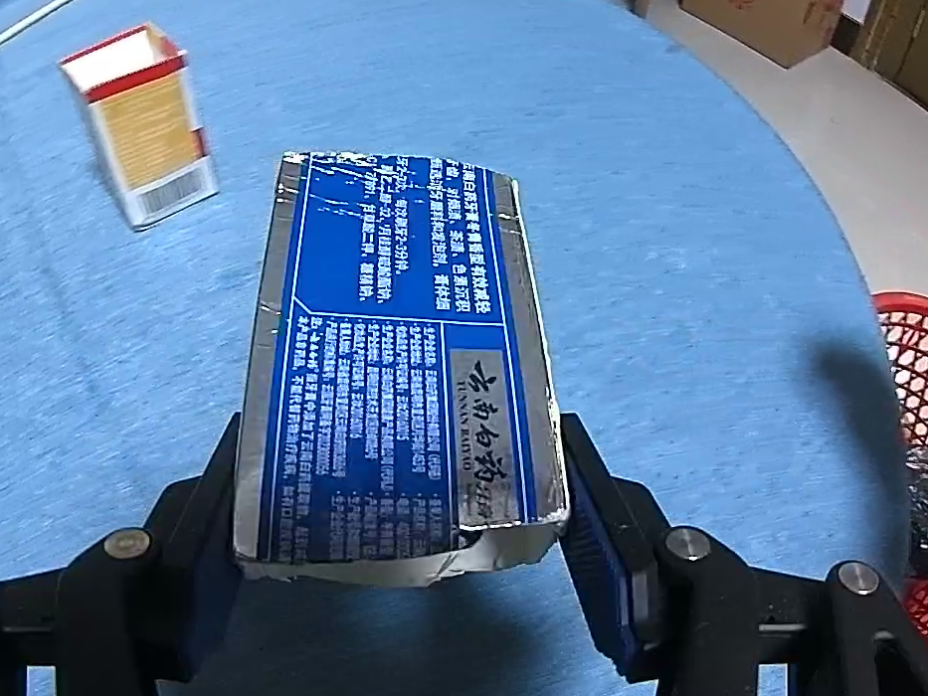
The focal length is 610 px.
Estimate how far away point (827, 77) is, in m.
1.56
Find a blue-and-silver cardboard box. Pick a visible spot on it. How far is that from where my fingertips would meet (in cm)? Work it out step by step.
Where the fingertips would meet: at (398, 426), depth ≈ 13.1 cm
Blue-and-silver cardboard box: at (398, 412), depth ≈ 10.1 cm
Ahead = object depth - fingertip depth = 10.1 - 13.1 = -3.0 cm
Right of the fingertips ≈ 0.0 cm
Down from the fingertips ≈ -1.0 cm
Distance = √(ahead² + right² + down²) = √((-3.0)² + 0.0² + (-1.0)²) = 3.2 cm
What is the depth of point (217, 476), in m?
0.09
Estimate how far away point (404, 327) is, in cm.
11.1
